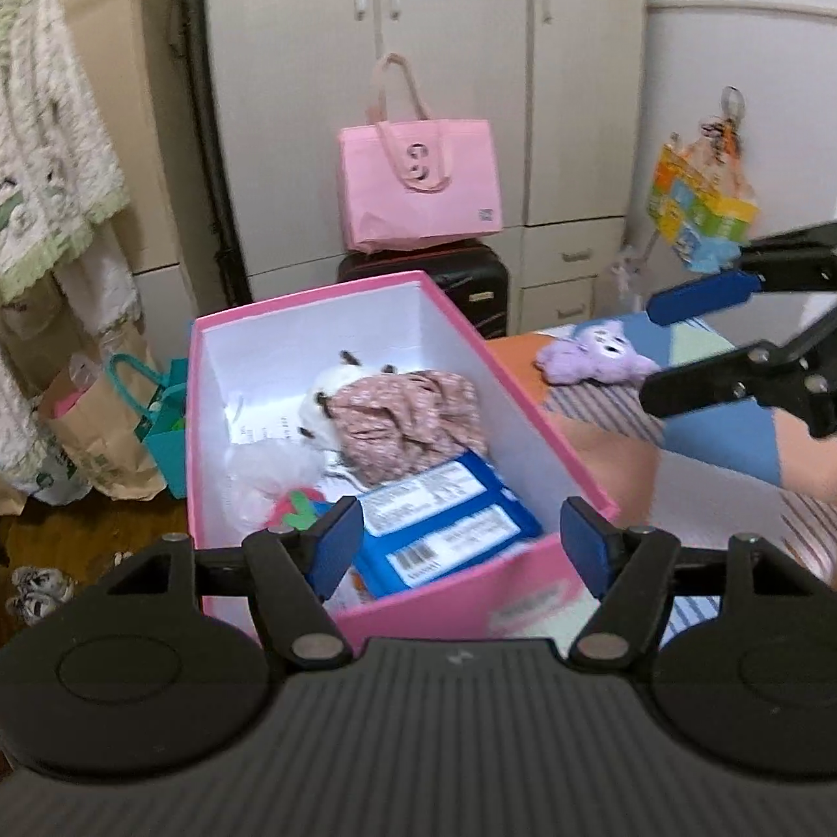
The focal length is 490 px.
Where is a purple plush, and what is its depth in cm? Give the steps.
Position in the image: (601, 353)
Edges: (539, 351), (638, 353)
Size in pixels = sqrt((638 - 539)^2 + (353 - 351)^2) = 99 px
Actual size: about 10.1 cm
Depth = focal length * actual size / size in pixels = 490 * 10.1 / 99 = 50.0 cm
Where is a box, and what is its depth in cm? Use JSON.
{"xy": [257, 356], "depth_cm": 40.8}
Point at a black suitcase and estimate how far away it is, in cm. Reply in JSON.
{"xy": [467, 271], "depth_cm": 98.4}
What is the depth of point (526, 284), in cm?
133.8
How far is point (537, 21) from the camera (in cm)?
87.1
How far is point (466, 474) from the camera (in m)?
0.334
